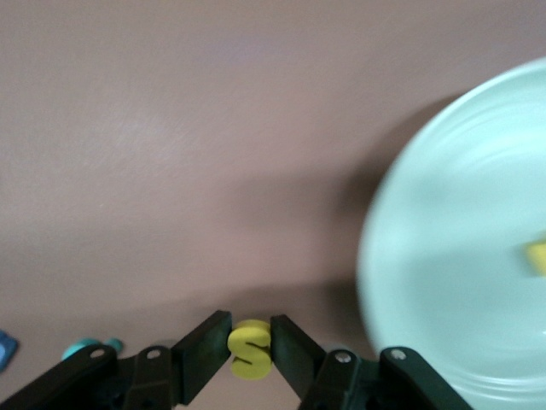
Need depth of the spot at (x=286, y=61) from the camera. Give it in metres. 0.176
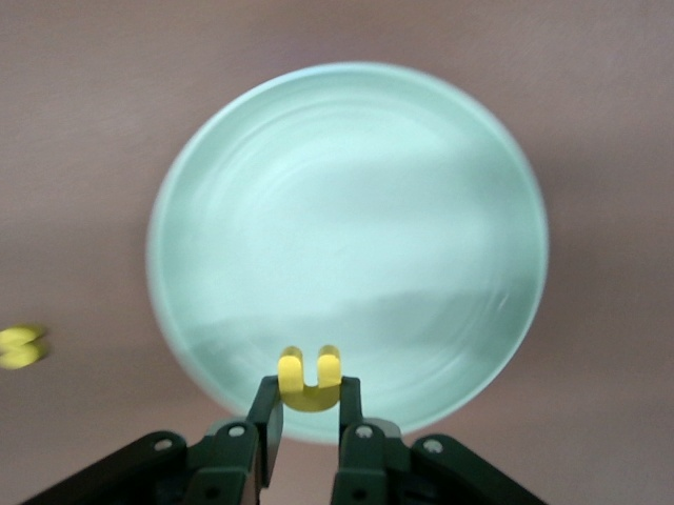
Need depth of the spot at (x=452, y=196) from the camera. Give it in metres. 0.216
